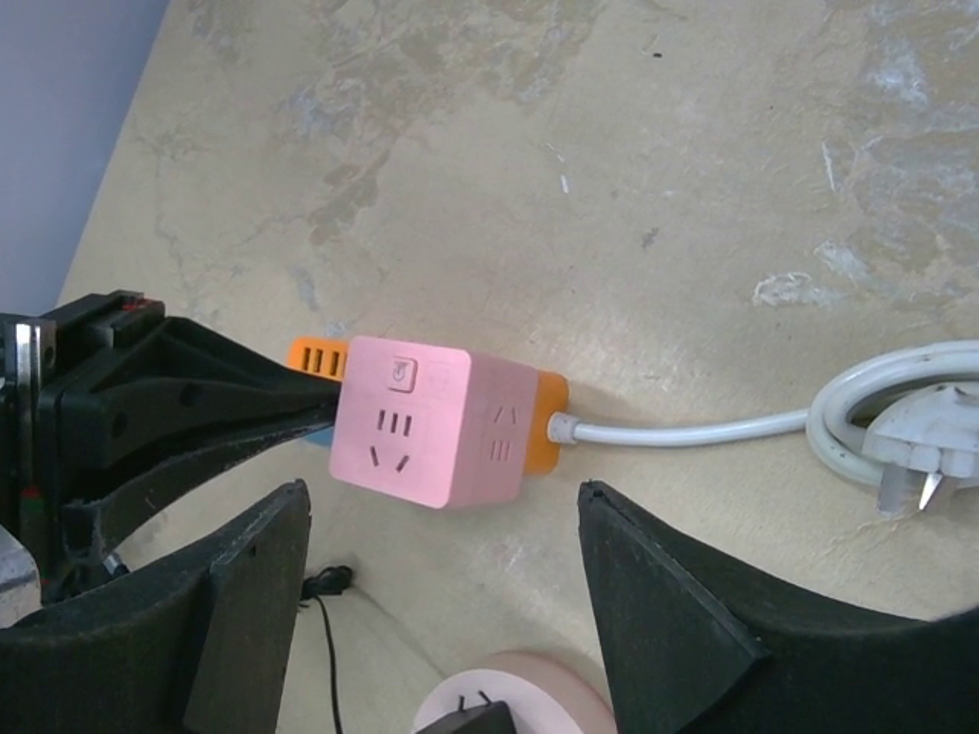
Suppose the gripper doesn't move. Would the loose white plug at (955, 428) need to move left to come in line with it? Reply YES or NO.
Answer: YES
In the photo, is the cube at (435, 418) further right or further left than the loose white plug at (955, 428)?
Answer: left
